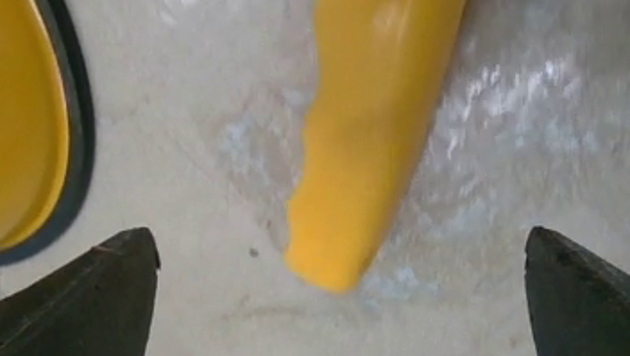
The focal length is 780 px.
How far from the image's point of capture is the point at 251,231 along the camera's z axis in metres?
0.23

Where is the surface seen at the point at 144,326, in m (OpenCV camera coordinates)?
(-0.031, 0.027, 0.144)

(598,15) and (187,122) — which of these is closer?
(598,15)

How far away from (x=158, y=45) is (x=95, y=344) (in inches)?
4.25

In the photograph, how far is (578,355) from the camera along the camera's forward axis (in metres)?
0.12

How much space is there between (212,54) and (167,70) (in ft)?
0.05

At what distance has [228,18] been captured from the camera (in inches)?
7.53

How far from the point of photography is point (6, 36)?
0.21 meters

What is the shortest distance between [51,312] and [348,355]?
16.5cm

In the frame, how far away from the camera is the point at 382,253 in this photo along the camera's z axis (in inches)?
8.65

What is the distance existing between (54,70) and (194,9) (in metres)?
0.05

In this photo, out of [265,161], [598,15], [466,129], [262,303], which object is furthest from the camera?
[262,303]

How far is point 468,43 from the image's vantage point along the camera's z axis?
0.17 m

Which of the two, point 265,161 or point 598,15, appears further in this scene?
point 265,161

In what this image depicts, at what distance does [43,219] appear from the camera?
10.37 inches

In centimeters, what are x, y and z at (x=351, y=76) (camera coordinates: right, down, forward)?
(0.7, -1.9, 14.8)

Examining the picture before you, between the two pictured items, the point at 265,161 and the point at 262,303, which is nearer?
the point at 265,161

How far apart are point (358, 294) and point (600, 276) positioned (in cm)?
12.4

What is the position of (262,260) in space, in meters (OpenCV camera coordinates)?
(-0.016, 0.025, 0.242)

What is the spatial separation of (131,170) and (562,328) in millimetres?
153

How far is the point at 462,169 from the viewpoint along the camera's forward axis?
0.19 metres

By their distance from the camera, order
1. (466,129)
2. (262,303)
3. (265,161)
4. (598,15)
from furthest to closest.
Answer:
1. (262,303)
2. (265,161)
3. (466,129)
4. (598,15)

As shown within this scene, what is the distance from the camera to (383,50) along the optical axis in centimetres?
14.0
